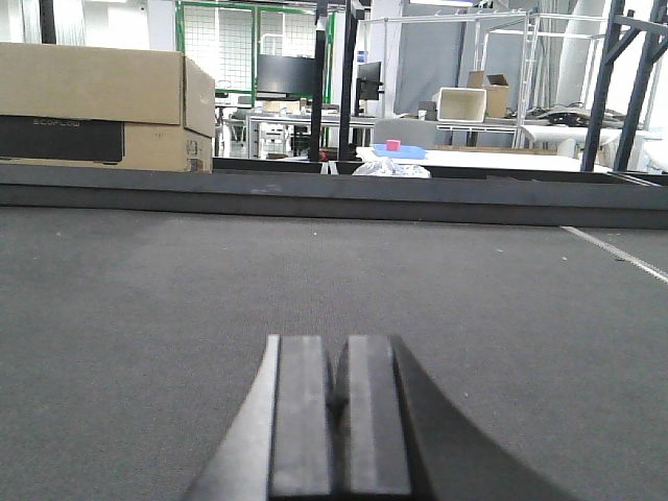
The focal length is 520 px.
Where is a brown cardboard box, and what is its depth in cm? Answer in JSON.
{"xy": [157, 93], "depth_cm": 98.3}
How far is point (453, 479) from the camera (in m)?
0.069
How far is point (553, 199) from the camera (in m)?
1.020
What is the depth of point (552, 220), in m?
1.009
